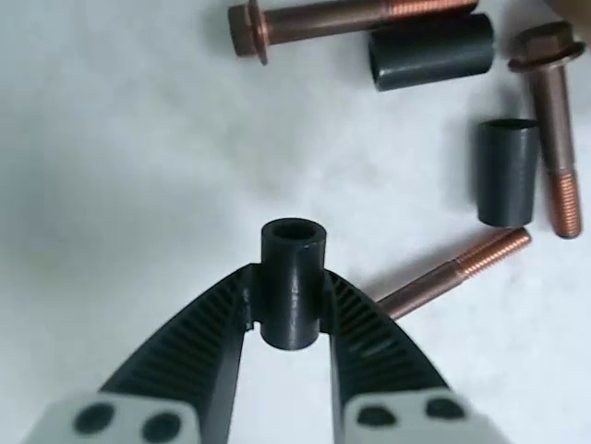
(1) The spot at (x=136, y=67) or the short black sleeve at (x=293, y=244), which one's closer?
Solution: It looks like the short black sleeve at (x=293, y=244) is nearer.
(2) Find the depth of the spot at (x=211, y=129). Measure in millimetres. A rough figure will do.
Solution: Somewhere near 144 millimetres.
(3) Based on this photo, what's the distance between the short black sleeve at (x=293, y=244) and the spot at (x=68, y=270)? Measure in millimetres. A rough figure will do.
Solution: Close to 104 millimetres.
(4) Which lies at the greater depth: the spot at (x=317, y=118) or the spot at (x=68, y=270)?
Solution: It's the spot at (x=68, y=270).
